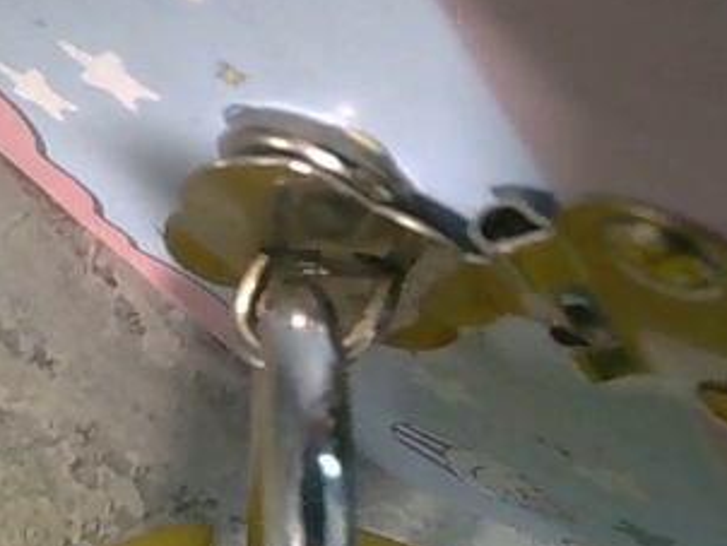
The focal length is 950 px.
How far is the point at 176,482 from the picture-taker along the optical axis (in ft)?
0.36

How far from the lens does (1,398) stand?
8.9cm

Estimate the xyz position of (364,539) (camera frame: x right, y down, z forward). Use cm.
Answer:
(0.0, 2.3, 8.5)

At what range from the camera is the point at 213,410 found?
0.11 meters

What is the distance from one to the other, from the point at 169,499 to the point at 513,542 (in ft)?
0.28

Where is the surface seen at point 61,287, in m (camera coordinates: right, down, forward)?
(-0.030, 0.001, 0.092)

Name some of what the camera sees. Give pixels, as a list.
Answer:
- small brass padlock (292, 470)

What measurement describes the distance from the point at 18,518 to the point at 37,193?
0.03 meters

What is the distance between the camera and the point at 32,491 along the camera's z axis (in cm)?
9.4

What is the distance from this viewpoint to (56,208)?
89mm

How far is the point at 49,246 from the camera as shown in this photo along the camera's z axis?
0.09 m

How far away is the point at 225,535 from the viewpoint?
117 mm

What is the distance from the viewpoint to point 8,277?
0.09 m
